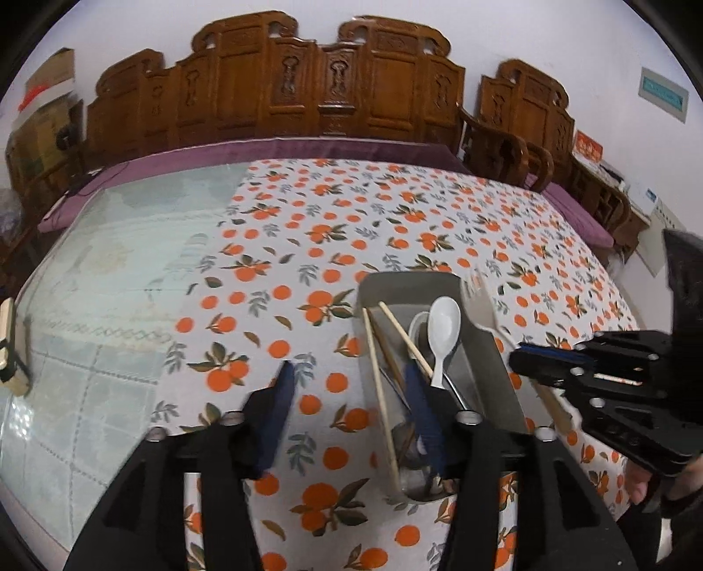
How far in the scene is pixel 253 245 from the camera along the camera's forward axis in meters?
0.36

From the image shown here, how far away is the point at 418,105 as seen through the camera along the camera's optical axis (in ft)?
3.24

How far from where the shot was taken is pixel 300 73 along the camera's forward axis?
0.87 meters

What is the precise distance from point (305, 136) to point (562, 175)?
1494 millimetres

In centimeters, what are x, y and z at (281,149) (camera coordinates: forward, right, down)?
(91.4, -27.0, -58.4)

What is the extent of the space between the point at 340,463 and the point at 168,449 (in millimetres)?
171

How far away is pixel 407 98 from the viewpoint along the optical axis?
3.184 feet

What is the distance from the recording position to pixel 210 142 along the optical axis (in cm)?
100.3

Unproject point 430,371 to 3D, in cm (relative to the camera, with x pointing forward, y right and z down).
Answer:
(22.6, 7.0, 6.4)

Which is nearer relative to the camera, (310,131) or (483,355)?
(483,355)

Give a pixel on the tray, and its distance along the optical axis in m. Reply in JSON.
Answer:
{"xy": [500, 378], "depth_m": 0.213}

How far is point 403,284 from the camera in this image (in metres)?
0.28

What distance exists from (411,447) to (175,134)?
1.51 meters

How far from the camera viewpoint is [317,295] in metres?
0.31

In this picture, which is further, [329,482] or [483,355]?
[483,355]

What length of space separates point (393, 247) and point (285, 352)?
217 mm

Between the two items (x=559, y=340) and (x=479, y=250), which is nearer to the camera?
(x=559, y=340)

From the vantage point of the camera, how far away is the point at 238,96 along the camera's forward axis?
899 mm
